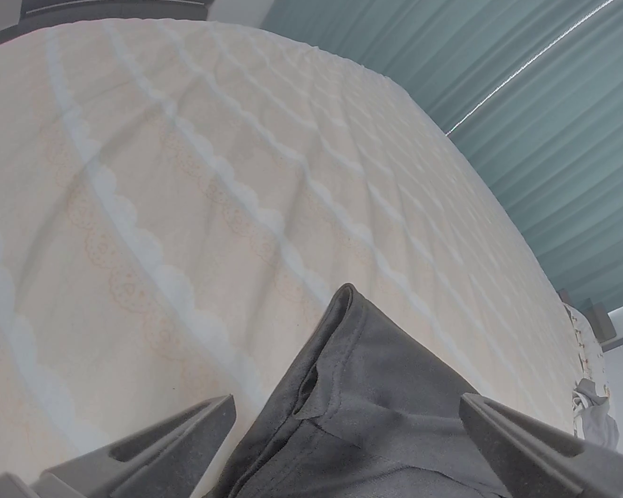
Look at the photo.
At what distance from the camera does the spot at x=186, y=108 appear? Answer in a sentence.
In camera coordinates, the spot at x=186, y=108 has a depth of 19.3 cm.
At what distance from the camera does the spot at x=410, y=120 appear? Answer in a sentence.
In camera coordinates, the spot at x=410, y=120 has a depth of 67.8 cm.
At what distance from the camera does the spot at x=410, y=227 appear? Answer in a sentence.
In camera coordinates, the spot at x=410, y=227 has a depth of 28.4 cm.
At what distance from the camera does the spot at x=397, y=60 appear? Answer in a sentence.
In camera coordinates, the spot at x=397, y=60 has a depth of 126.4 cm.
